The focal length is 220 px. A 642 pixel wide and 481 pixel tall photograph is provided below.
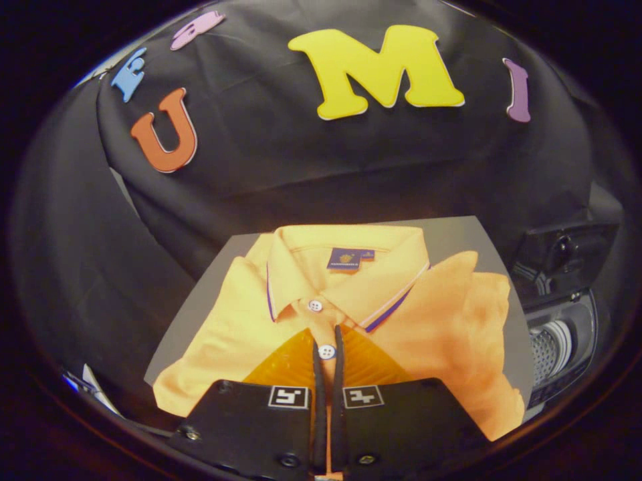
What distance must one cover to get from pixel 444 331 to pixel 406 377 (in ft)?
0.196

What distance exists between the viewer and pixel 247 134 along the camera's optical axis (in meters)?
0.484

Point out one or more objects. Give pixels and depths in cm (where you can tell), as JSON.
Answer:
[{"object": "grey bench", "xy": [197, 314], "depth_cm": 20.3}, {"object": "washing machine", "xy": [559, 334]}]

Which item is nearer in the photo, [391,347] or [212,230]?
[391,347]

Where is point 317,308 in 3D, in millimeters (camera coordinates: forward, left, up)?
(151, 3, -57)

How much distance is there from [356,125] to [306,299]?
0.479m

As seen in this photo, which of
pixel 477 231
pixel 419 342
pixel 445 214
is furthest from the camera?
pixel 445 214

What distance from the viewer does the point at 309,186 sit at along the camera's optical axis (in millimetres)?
598

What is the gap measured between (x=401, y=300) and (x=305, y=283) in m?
0.077

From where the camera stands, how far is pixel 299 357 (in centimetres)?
10.4

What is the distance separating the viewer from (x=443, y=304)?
132 mm

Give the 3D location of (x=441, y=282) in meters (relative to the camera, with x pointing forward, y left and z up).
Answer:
(0.148, -0.095, -0.038)

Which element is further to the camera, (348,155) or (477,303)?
(348,155)

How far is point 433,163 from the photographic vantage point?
491 millimetres

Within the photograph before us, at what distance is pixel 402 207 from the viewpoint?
0.616m

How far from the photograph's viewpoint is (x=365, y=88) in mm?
360

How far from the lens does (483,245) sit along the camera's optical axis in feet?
0.608

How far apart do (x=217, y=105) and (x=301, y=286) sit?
1.916 feet
